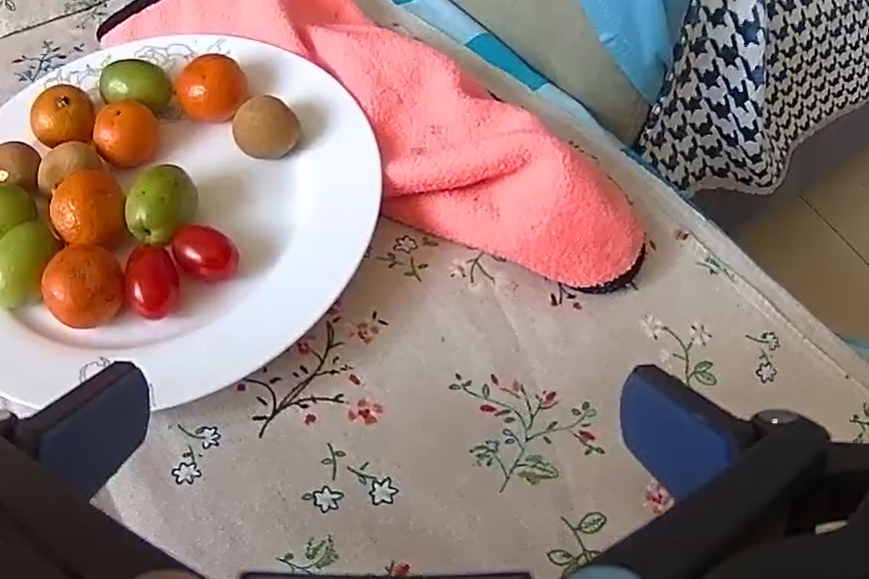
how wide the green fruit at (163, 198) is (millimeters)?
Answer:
Around 31 millimeters
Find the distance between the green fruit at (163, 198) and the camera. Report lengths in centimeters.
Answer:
Around 28 centimeters
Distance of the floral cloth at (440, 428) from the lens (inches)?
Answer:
Around 10 inches
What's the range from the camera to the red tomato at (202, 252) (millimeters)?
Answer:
Around 269 millimeters
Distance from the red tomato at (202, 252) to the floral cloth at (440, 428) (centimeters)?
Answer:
Around 11 centimeters
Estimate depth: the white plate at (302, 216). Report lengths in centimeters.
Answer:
Around 29 centimeters
